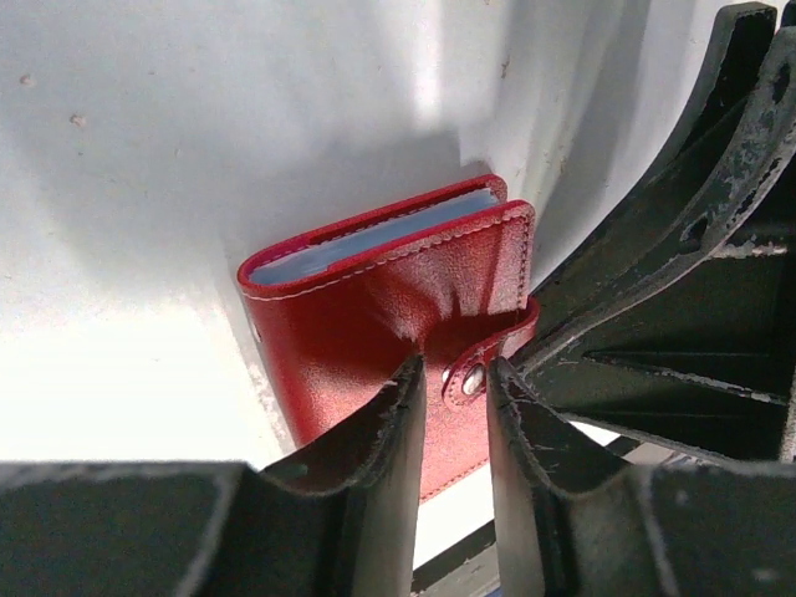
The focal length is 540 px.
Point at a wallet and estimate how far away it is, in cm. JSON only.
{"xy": [396, 285], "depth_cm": 13.2}
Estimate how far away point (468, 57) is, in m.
0.129
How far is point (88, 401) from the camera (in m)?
0.119
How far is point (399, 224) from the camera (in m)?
0.138
